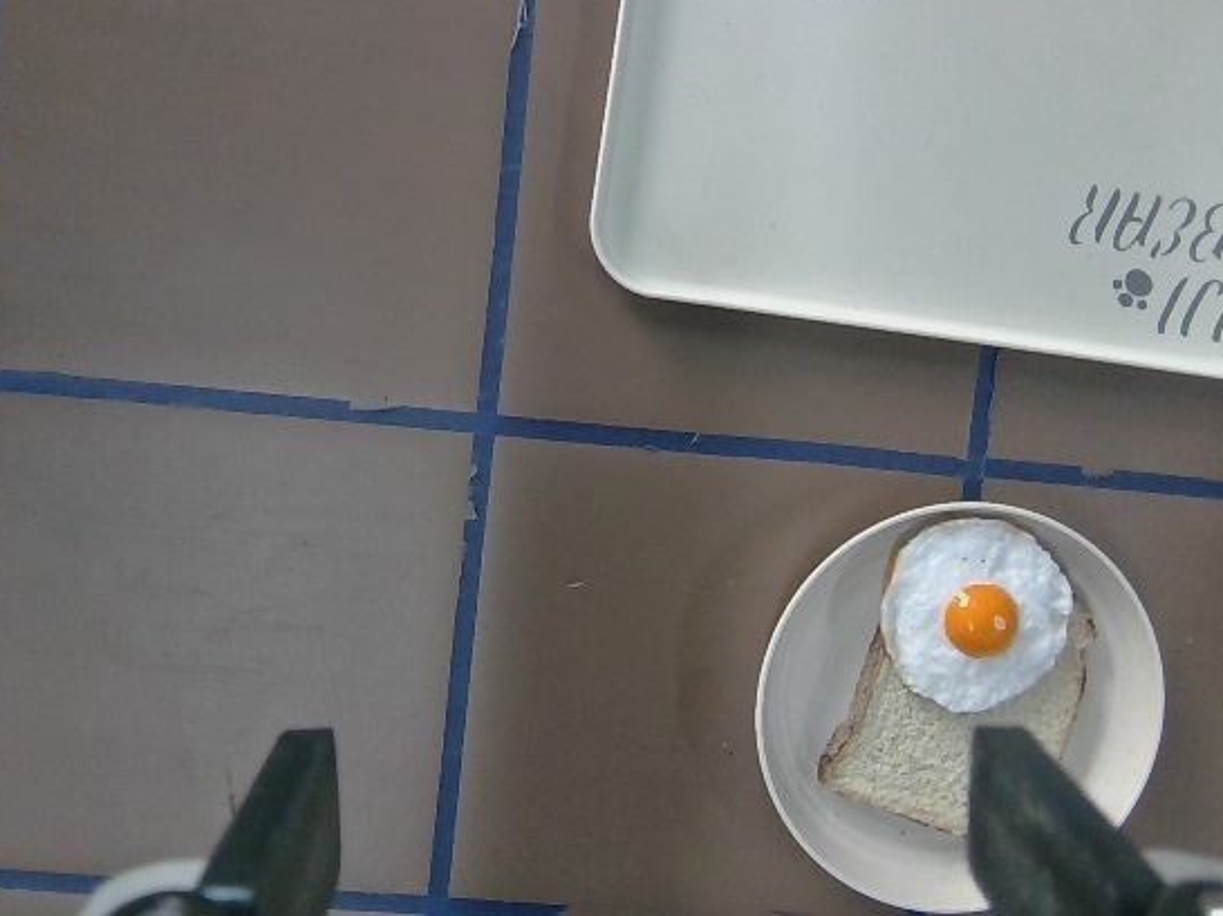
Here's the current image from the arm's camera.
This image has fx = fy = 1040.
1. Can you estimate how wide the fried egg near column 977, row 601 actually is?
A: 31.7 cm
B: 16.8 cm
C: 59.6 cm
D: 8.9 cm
D
